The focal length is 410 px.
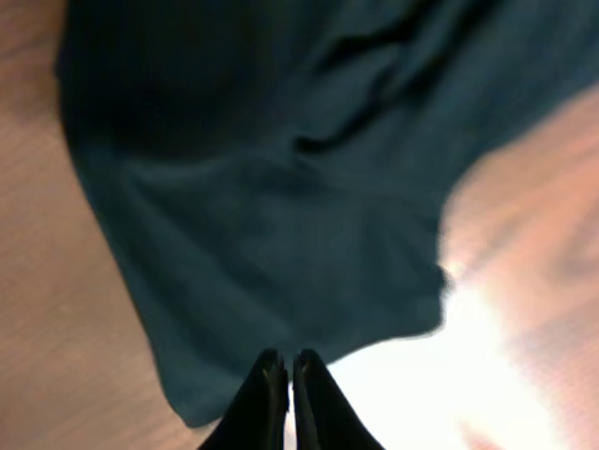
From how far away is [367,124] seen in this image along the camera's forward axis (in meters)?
0.191

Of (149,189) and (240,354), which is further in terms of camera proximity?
(240,354)

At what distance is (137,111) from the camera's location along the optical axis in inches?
6.90

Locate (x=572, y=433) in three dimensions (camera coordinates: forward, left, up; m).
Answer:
(0.259, -0.173, -0.132)

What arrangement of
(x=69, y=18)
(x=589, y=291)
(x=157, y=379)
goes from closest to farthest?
(x=69, y=18), (x=157, y=379), (x=589, y=291)

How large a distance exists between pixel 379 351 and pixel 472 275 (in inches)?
2.55

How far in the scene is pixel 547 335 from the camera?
237 millimetres

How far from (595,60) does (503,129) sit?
0.179 feet

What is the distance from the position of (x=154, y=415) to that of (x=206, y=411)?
27 mm

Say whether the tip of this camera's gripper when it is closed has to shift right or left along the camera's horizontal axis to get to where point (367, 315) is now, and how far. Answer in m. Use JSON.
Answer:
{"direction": "right", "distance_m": 0.039}

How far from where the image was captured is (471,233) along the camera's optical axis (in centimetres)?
21.4

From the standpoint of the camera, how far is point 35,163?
0.571ft

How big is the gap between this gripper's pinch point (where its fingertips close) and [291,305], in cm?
11.3

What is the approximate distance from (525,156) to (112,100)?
20.0 cm

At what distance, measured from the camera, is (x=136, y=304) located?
19.5 cm

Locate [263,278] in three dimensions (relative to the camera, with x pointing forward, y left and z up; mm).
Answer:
(201, 18, -26)

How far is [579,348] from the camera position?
243 millimetres

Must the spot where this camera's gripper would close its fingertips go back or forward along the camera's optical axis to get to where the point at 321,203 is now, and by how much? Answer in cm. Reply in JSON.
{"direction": "forward", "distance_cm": 10.1}

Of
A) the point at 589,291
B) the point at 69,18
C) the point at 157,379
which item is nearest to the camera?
the point at 69,18

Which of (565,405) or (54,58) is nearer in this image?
(54,58)

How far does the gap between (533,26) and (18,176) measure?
0.801ft

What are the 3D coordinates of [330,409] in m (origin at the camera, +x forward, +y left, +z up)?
(0.066, -0.005, -0.030)

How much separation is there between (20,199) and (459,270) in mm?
217

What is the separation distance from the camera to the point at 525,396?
0.246 meters

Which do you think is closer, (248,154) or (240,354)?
(248,154)

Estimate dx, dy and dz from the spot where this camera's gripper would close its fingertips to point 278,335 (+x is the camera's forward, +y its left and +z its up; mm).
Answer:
(116, 7, -24)

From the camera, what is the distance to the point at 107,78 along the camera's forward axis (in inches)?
6.70
